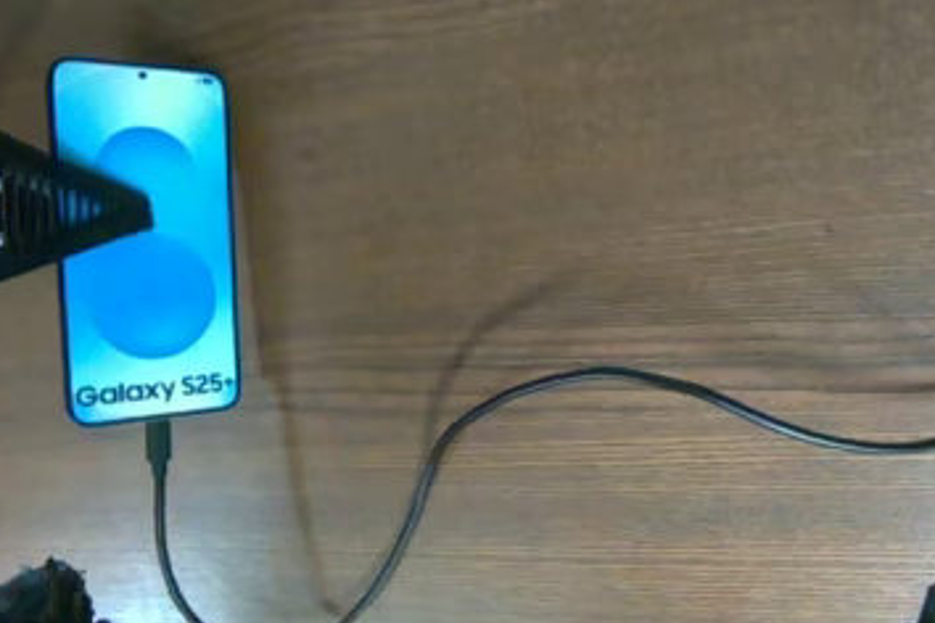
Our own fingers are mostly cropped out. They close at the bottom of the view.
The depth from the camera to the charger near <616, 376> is 370 millimetres.
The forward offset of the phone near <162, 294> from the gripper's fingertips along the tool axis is 278 millimetres.
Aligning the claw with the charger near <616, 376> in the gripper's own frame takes 44 millimetres right and 111 millimetres down.
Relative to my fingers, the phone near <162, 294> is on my left.
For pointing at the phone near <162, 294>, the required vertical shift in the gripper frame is down.
